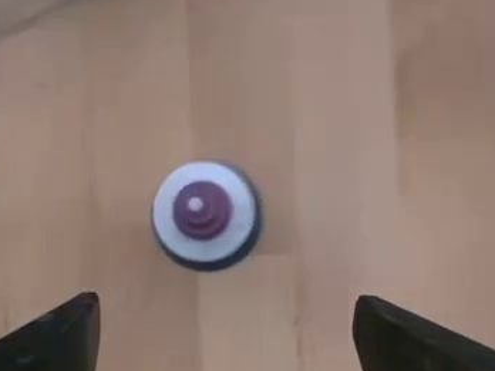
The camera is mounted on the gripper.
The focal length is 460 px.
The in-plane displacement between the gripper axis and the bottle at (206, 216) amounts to 0.6 centimeters to the left and 2.3 centimeters up.
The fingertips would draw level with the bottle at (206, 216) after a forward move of 1.2 centimeters.
